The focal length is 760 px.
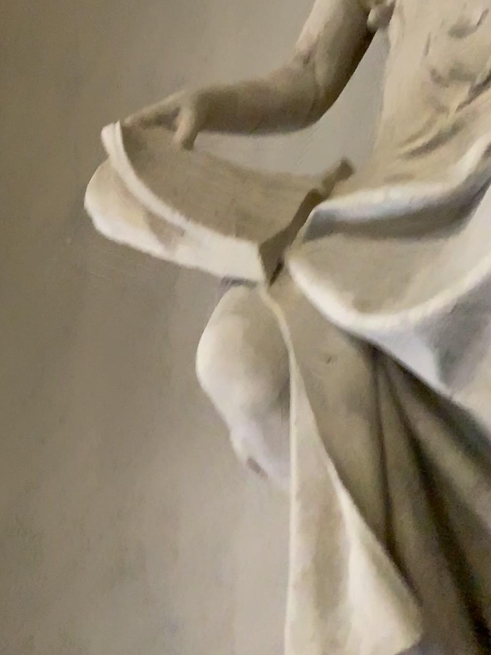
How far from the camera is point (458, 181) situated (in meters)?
1.16

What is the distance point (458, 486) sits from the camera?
119cm

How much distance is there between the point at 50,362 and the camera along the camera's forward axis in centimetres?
254

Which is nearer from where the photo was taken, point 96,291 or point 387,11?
point 387,11

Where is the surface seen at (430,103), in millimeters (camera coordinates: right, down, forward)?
(429, -520, 1734)

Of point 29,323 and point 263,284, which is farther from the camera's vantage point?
point 29,323

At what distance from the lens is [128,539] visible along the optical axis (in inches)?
98.6

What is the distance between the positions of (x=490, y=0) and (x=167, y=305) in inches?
58.1

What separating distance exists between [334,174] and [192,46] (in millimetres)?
1533

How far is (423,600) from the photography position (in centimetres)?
113

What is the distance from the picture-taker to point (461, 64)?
1651 millimetres

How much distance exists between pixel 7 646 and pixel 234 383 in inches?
56.0

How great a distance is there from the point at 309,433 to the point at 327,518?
0.14m

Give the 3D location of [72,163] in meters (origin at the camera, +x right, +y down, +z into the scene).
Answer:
(-0.63, -0.59, 2.73)

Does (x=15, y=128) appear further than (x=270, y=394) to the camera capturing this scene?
Yes

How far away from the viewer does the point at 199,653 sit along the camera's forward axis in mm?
2447

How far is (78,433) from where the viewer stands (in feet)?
8.29

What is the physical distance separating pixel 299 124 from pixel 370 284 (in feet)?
3.42

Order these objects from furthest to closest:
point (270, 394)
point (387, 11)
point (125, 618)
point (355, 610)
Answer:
point (125, 618)
point (387, 11)
point (270, 394)
point (355, 610)

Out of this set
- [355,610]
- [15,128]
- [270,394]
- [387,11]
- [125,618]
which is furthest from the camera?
[15,128]

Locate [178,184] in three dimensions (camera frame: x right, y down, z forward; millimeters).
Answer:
(-138, -293, 1550)

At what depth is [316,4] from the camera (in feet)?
7.23

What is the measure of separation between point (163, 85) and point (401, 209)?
190cm
